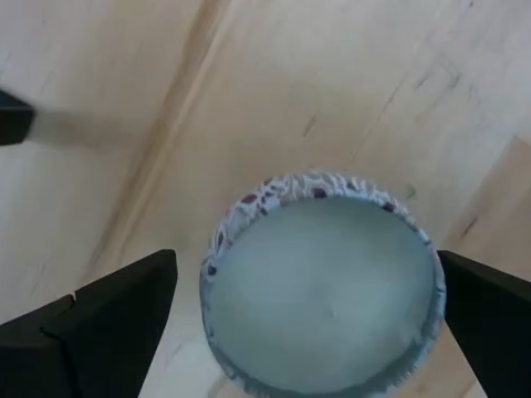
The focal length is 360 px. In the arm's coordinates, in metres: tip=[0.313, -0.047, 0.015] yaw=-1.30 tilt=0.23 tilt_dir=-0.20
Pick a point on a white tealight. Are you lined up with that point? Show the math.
White tealight: pixel (325, 282)
Spot straight below the gripper: (306, 264)
Offset right in the picture ≈ 0.001 m
Offset up in the picture ≈ 0.003 m
Picture right, in the arm's axes = (cos(yaw), sin(yaw)) = (cos(-1.30), sin(-1.30)) = (0.267, -0.964)
Picture up, in the arm's axes = (-sin(yaw), cos(yaw)) = (0.964, 0.267)
Move = offset right × picture right + offset up × picture up = 0.001 × (0.267, -0.964) + 0.003 × (0.964, 0.267) = (0.003, 0.000) m
Goal = tip + move = (0.313, -0.047) + (0.003, 0.000) = (0.316, -0.047) m
Length of the move = √(0.003² + 0.000²) = 0.003 m
Lined up (within 0.02 m)? 0.003 < 0.02, so yes
